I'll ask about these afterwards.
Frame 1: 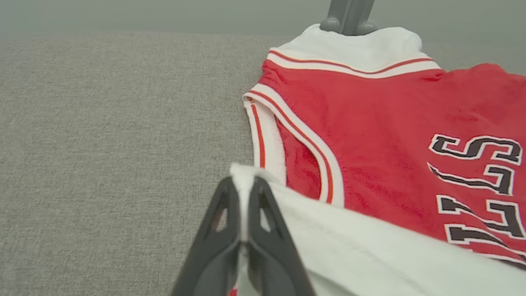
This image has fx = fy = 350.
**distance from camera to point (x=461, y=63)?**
37.2cm

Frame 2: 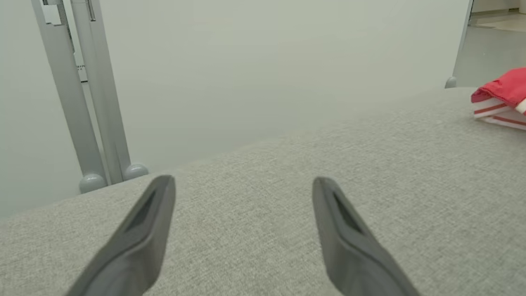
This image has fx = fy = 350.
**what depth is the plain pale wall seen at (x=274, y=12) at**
62.9cm

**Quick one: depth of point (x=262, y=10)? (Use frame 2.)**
61.2cm

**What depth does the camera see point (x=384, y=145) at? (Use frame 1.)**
26.2cm

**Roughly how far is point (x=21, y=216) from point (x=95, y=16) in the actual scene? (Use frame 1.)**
55.4cm

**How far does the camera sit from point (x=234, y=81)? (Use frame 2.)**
62.6cm

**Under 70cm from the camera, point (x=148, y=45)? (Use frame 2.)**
yes

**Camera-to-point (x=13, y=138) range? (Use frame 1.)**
24.5cm

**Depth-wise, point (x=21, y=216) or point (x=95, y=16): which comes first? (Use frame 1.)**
point (x=21, y=216)

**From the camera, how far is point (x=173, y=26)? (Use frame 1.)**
67.1cm

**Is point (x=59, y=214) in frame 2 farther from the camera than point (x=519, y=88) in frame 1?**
no

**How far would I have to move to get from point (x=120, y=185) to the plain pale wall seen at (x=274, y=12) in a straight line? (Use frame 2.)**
47.3cm

